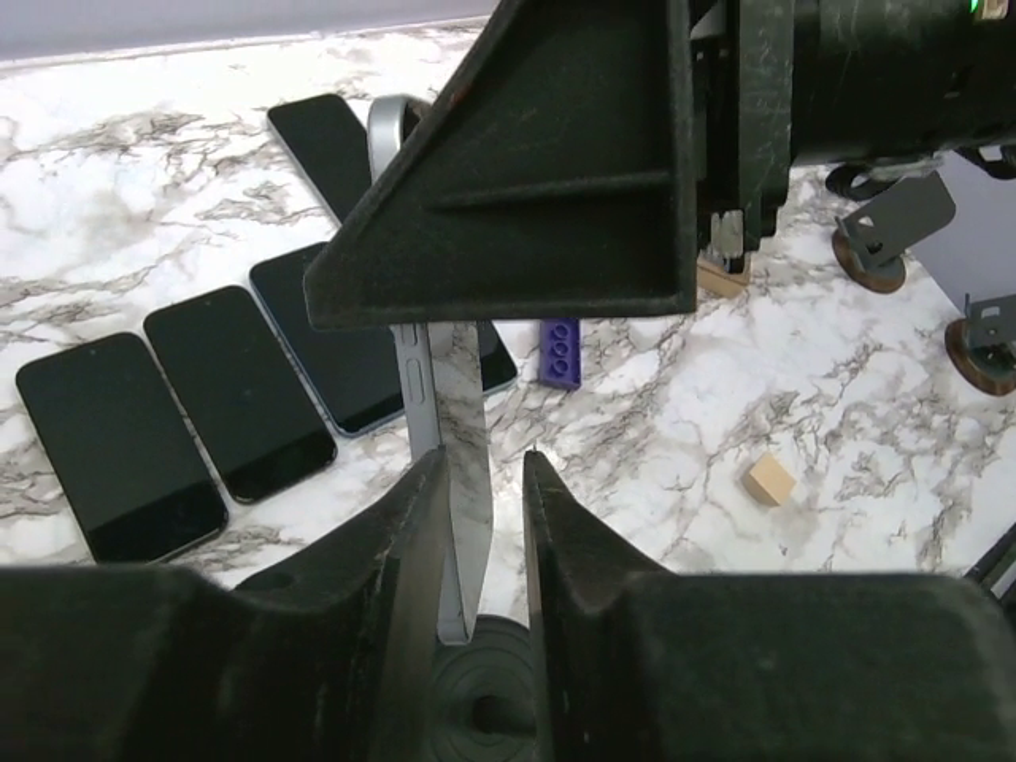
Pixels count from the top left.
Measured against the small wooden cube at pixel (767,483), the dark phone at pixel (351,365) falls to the left in the image.
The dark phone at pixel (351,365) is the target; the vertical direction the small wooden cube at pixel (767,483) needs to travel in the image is up.
